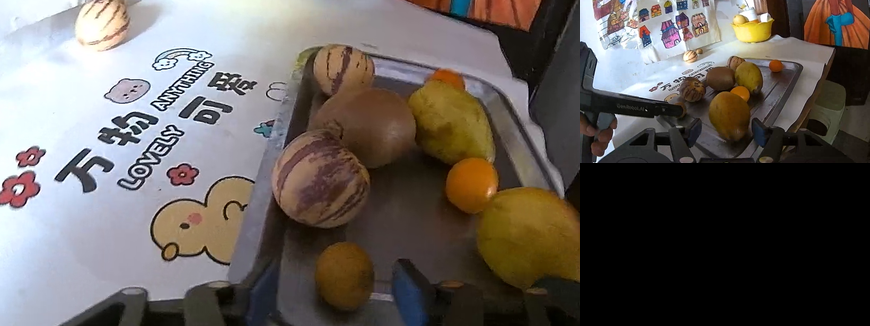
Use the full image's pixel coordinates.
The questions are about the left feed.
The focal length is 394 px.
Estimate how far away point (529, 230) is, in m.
0.17
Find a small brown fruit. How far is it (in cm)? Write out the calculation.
Location: (345, 274)
Opposite edges: (344, 241), (344, 312)
Size in the image = 312 - 241 = 71 px
Real size ≈ 3.1 cm
Distance = focal length × real size / size in the image = 394 × 3.1 / 71 = 17.2 cm
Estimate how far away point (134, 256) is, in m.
0.17
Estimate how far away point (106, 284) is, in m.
0.15
